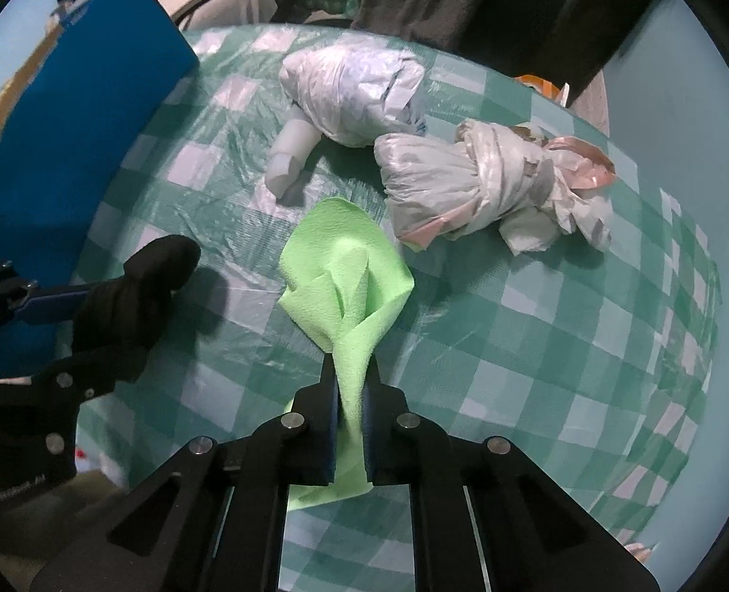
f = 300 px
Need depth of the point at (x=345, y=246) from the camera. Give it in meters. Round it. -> 0.12 m
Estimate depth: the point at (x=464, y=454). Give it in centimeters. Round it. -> 7 cm
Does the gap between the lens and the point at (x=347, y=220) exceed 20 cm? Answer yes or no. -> no
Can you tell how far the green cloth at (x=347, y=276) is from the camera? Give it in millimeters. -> 118 mm
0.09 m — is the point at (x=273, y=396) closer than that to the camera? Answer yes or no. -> no
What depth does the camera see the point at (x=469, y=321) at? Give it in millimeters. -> 137 mm
